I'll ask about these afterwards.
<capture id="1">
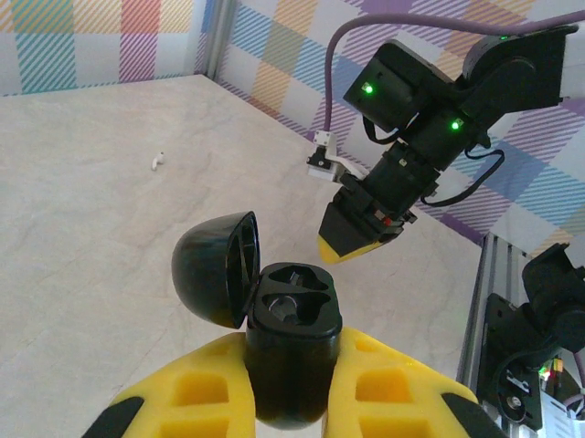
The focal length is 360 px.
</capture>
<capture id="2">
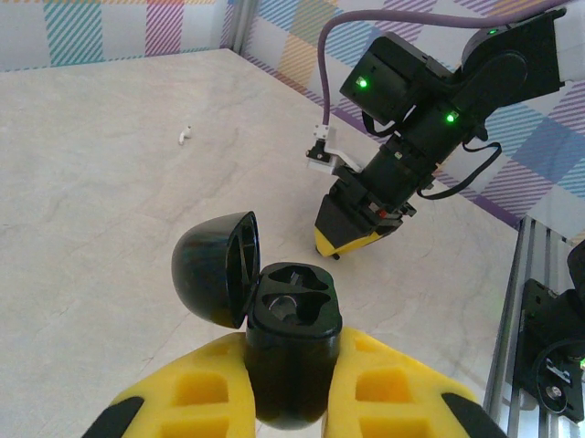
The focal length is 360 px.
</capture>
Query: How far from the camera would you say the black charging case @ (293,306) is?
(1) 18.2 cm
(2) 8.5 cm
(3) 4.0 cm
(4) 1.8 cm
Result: 2
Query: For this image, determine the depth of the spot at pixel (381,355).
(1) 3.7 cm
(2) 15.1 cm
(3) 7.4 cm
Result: 3
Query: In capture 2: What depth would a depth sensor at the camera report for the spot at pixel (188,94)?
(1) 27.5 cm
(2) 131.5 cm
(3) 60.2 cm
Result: 3
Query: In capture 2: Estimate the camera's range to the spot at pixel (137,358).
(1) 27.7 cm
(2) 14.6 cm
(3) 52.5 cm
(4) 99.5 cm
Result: 1
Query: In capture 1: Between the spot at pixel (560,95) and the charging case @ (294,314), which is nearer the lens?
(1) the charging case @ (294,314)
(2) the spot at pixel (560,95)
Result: 1
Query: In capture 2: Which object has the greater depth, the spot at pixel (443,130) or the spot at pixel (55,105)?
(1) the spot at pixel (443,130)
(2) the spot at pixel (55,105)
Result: 2
